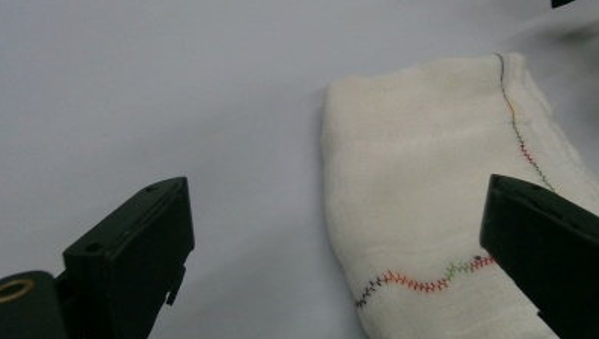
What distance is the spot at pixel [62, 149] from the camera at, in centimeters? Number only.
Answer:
16.4
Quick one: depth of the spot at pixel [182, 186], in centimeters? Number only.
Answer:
8.7
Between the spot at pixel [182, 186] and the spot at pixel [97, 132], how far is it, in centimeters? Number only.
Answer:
11.4
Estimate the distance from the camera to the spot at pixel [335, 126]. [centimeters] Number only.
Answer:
18.2
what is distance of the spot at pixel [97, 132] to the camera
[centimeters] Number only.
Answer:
17.1
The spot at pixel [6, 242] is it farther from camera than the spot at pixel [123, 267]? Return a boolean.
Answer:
True
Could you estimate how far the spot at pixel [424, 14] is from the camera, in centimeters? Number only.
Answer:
24.1
